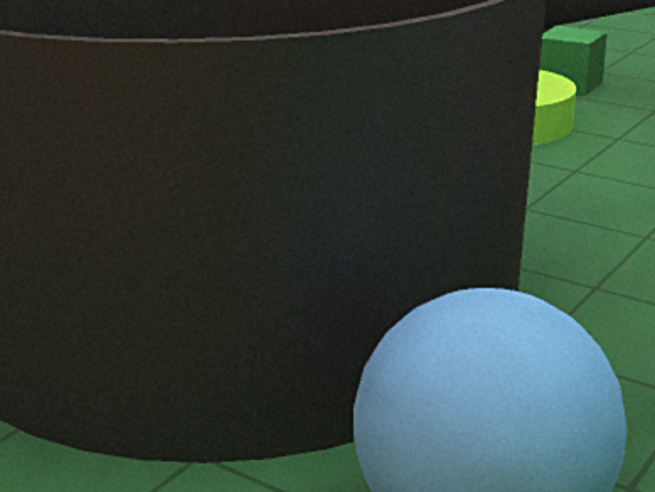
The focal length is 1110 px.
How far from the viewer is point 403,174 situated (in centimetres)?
27.8

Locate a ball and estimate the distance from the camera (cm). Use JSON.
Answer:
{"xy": [489, 425], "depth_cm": 22.8}

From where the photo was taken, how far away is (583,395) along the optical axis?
23.5 cm

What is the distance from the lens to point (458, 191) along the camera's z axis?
0.293m

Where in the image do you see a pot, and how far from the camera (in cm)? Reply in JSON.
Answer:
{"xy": [238, 165], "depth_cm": 26.1}

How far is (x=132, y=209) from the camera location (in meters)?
0.266

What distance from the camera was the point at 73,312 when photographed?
0.931 feet

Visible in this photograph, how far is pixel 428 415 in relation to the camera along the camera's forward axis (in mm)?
233

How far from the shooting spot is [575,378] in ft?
0.772
